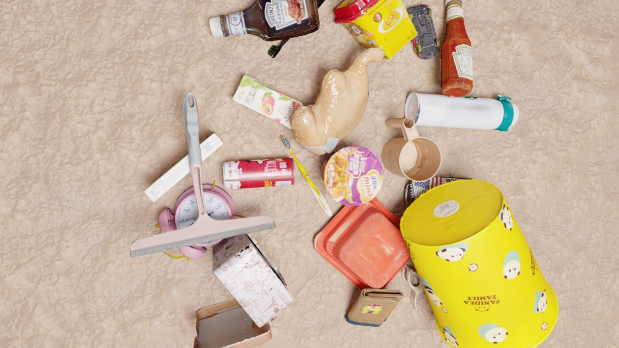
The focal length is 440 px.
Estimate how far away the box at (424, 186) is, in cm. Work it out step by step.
Opposite edges: (406, 205), (471, 178)
True size ~ 14.2 cm
Apparent size = sqrt((471 - 406)**2 + (205 - 178)**2) = 70 px
Distance = focal length * true size / apparent size = 440 * 14.2 / 70 = 89.3 cm
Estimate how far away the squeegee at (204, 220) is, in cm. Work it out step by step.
Opposite edges: (191, 92), (191, 245)
True size ~ 25.6 cm
Apparent size = 245 - 92 = 153 px
Distance = focal length * true size / apparent size = 440 * 25.6 / 153 = 73.6 cm
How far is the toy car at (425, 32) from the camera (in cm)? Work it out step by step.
Opposite edges: (416, 5), (429, 59)
True size ~ 11.0 cm
Apparent size = sqrt((429 - 416)**2 + (59 - 5)**2) = 56 px
Distance = focal length * true size / apparent size = 440 * 11.0 / 56 = 86.4 cm
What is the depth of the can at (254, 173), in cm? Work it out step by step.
Opposite edges: (222, 175), (293, 170)
True size ~ 13.5 cm
Apparent size = sqrt((293 - 222)**2 + (175 - 170)**2) = 71 px
Distance = focal length * true size / apparent size = 440 * 13.5 / 71 = 83.7 cm
